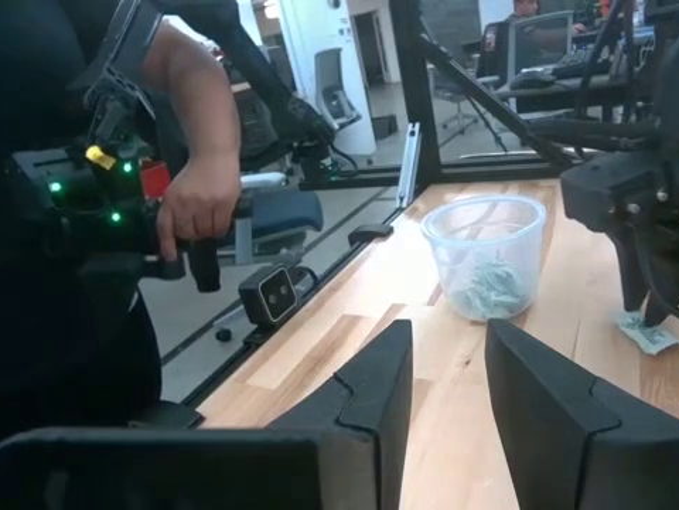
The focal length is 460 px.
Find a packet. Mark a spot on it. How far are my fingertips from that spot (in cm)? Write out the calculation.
Where the fingertips would meet: pixel (449, 335), depth ≈ 10.9 cm
Packet: pixel (645, 336), depth ≈ 33.9 cm
Forward = object depth − fingertip depth = 33.9 − 10.9 = 23.0 cm
Right of the fingertips ≈ 16.8 cm
Down from the fingertips ≈ 4.0 cm
Straight-line distance = √(forward² + right² + down²) = √(23.0² + 16.8² + 4.0²) = 28.8 cm
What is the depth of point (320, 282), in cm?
52.7
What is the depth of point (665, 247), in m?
0.288
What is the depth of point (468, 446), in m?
0.280
